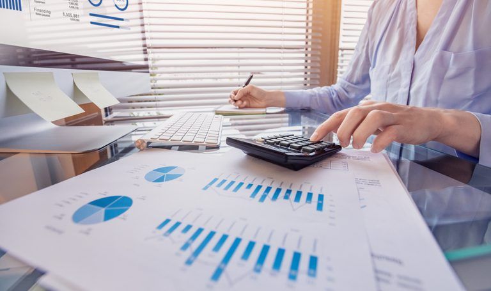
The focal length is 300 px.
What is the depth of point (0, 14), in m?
0.401
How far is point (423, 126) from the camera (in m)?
0.450
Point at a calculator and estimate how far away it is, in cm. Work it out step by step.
Pixel: (286, 149)
Endpoints: (227, 144), (339, 150)
Apparent size = √((339 − 227)² + (150 − 144)²) = 112 px
Actual size ≈ 15.4 cm
Distance from the camera = focal length × actual size / apparent size = 300 × 15.4 / 112 = 41.2 cm
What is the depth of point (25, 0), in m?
0.442
